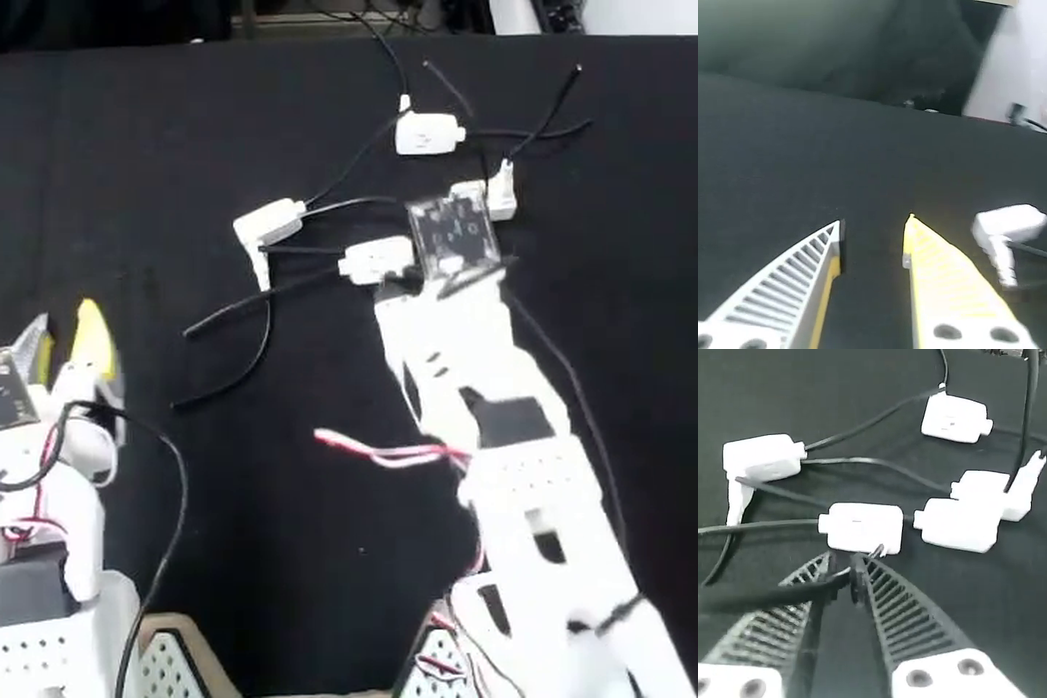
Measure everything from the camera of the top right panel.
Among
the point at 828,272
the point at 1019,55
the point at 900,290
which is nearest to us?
the point at 828,272

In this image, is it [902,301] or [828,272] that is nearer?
[828,272]

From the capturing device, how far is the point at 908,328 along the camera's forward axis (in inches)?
9.00

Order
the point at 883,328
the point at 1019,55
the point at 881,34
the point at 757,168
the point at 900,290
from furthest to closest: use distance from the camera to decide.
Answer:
the point at 1019,55, the point at 881,34, the point at 757,168, the point at 900,290, the point at 883,328

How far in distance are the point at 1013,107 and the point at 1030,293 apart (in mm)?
1278

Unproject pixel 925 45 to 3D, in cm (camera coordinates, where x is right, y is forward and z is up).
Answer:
(7.3, 45.9, 17.7)

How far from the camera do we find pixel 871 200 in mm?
313

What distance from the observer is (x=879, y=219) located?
29.7 centimetres

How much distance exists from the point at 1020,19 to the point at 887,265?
50.26 inches

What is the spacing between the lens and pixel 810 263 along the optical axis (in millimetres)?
101

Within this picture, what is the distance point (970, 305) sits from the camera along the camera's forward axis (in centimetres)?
8.3

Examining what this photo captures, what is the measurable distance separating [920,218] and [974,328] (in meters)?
0.23

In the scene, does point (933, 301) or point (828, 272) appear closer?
point (933, 301)

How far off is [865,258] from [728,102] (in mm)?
274

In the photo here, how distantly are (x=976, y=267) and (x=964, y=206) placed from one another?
0.07 meters

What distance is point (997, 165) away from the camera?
1.262 ft

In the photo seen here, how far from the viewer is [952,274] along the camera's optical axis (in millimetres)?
95

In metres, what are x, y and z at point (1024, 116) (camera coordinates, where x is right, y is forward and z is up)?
(0.628, 1.399, 0.240)

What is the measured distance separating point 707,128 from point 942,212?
267mm

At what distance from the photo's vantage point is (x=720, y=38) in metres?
0.45

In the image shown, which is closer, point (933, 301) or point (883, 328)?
point (933, 301)

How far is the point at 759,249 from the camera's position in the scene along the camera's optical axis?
25.6 cm

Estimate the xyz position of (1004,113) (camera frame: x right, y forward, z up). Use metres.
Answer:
(0.563, 1.436, 0.260)
